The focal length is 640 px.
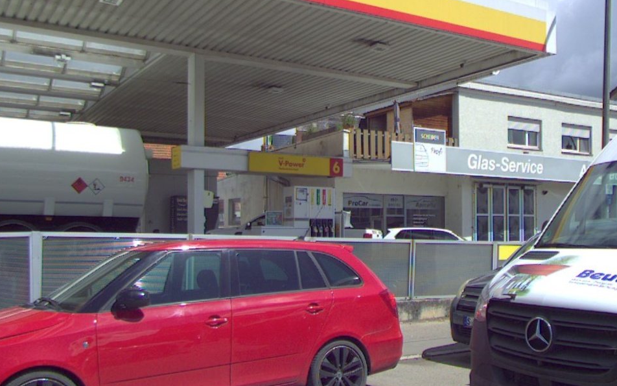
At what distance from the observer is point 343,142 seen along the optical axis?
22.3 metres

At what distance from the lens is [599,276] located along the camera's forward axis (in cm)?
415

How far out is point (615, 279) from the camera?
407cm

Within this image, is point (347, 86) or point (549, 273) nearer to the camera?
point (549, 273)

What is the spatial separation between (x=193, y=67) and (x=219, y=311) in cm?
941

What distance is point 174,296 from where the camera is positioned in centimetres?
486

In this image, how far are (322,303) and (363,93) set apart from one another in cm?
1363

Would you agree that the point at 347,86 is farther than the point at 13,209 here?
Yes

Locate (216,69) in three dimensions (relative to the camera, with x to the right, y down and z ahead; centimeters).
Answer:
(-229, -295, 1602)

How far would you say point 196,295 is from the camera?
4921 mm

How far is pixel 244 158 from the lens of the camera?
45.9ft

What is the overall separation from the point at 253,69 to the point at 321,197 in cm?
366

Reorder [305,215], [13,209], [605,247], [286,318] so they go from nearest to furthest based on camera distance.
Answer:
[605,247], [286,318], [13,209], [305,215]

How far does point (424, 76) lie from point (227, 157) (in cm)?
573

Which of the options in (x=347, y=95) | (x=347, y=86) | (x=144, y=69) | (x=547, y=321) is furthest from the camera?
(x=347, y=95)

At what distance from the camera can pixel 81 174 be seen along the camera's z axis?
45.1ft

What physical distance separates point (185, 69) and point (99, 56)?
8.60 feet

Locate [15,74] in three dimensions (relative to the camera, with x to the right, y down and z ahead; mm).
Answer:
(-8218, -3174, 18108)

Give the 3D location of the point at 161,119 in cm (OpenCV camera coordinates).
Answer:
(-537, -256, 2342)

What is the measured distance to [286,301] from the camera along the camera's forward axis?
5363 millimetres

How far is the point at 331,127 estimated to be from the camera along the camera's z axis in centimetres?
2260

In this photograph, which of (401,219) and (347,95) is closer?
(347,95)

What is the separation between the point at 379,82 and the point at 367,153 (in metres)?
5.50
